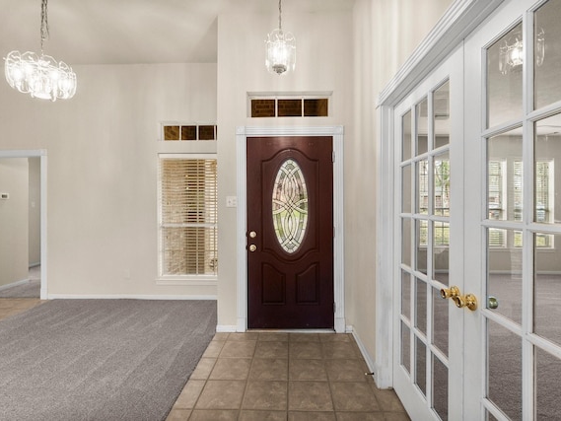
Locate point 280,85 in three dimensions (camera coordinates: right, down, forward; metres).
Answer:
(0.00, -1.28, 3.44)

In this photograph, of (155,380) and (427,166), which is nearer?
(427,166)

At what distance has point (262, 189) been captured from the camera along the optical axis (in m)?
3.46

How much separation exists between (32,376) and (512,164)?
3329 mm

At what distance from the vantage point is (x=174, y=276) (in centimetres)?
473

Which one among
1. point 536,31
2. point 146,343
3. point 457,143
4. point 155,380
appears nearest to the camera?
point 536,31

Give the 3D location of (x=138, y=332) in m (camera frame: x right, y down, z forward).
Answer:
(-1.44, 1.24, 3.47)

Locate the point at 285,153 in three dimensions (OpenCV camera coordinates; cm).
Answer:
(5, -59, 344)

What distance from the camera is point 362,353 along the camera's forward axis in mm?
2874

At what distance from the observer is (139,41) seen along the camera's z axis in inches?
159

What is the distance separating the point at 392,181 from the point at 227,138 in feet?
6.01

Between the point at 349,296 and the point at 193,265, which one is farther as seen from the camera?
the point at 193,265

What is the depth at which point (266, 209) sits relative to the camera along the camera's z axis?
347cm

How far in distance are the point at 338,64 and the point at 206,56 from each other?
191cm

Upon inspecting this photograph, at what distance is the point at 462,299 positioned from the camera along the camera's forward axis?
133 cm

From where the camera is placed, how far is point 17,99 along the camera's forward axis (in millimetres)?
4791

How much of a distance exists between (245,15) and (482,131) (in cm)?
298

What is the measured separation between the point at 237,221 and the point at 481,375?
8.38ft

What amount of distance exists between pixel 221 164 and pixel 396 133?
6.03 feet

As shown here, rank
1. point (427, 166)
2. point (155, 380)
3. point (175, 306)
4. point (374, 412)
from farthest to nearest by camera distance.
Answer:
point (175, 306), point (155, 380), point (374, 412), point (427, 166)

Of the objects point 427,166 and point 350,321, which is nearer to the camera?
point 427,166

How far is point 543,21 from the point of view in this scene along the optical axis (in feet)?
3.07

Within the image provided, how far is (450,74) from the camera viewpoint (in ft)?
4.88
